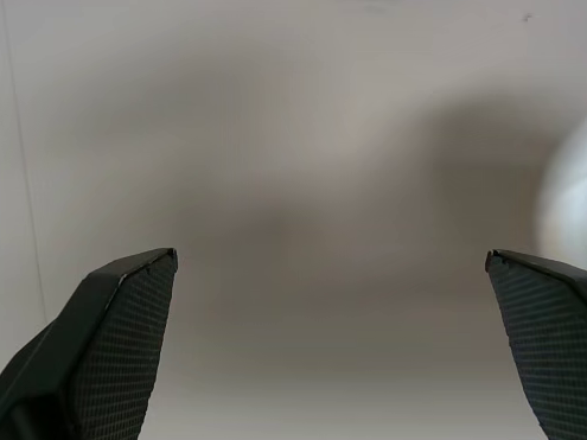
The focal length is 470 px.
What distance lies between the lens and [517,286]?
0.093 meters

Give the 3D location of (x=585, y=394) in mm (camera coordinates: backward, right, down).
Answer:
(-71, 45, 27)

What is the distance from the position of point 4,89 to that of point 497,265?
0.970 ft

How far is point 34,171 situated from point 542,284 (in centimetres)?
27.4

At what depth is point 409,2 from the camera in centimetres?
22.0

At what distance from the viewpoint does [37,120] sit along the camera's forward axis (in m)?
0.270

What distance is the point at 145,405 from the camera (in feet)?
0.267

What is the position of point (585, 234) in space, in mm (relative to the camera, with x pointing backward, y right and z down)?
(-184, 114, 6)

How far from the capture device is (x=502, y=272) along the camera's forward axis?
0.099 meters

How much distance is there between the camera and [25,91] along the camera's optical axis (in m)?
0.273

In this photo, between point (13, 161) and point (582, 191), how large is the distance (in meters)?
0.297

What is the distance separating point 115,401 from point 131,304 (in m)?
0.015

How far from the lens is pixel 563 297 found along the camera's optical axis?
7.7 centimetres

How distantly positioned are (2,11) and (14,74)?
41 millimetres

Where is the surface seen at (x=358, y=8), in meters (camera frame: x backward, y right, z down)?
(-0.224, 0.031, -0.101)

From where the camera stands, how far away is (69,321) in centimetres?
6.5

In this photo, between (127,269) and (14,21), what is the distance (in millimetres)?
274

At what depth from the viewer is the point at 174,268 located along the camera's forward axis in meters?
0.103
